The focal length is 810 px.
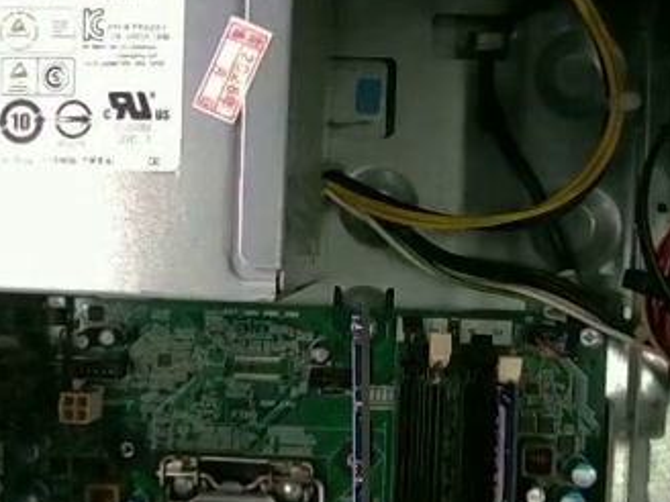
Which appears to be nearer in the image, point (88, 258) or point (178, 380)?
point (88, 258)

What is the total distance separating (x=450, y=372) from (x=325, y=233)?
0.202 feet

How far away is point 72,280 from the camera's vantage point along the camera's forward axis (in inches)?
4.86

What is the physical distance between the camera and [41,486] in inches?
10.35

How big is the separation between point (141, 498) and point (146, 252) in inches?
6.47

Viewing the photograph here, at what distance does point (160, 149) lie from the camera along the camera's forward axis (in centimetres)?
12.3

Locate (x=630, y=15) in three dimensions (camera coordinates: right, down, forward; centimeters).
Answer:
(9.5, -7.6, 26.6)

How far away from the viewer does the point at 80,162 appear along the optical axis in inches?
4.85

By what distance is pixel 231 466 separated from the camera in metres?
0.261

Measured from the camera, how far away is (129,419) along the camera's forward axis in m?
0.264

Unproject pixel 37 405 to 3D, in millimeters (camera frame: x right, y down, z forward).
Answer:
(-99, 51, 264)

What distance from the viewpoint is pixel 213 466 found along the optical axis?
0.261m

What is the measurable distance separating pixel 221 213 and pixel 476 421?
15.7 centimetres

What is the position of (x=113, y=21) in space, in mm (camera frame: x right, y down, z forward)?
(-34, -35, 123)

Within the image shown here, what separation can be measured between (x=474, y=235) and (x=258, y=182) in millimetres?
155

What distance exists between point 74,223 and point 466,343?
161 millimetres

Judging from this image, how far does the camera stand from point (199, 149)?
0.122m

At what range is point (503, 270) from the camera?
26.3 cm

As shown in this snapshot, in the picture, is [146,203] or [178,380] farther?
[178,380]

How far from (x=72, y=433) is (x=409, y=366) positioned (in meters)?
0.113

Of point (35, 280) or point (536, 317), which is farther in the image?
point (536, 317)
